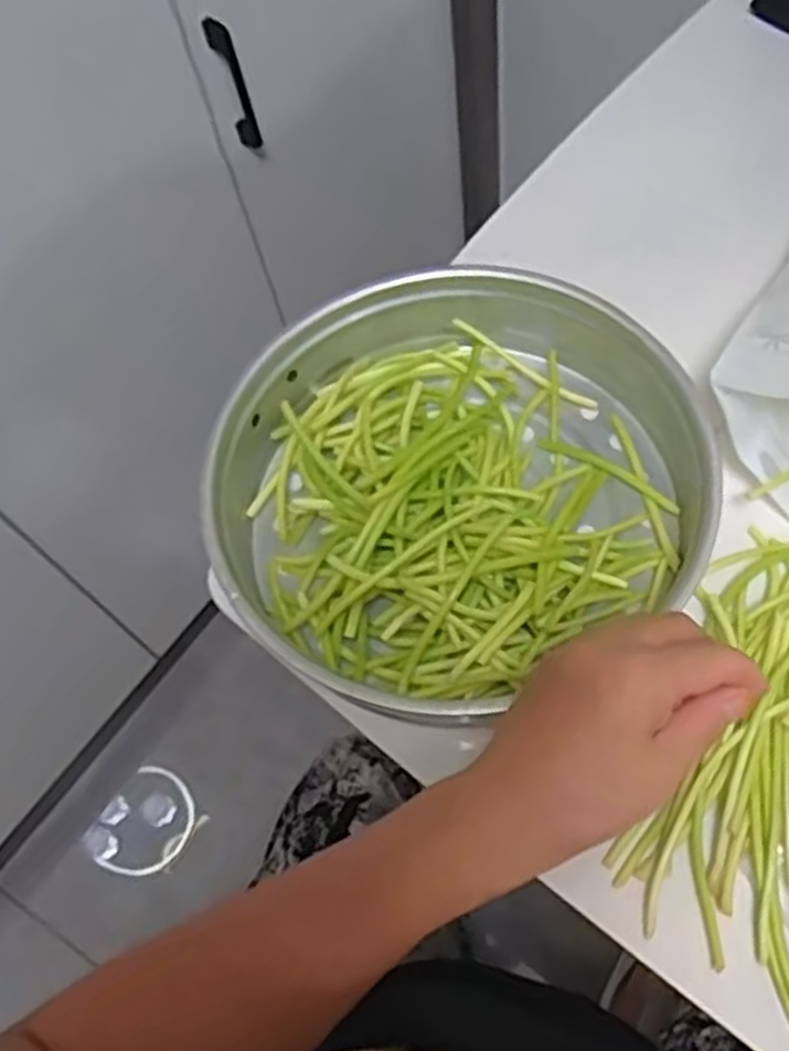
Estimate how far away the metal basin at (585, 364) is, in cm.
48.0
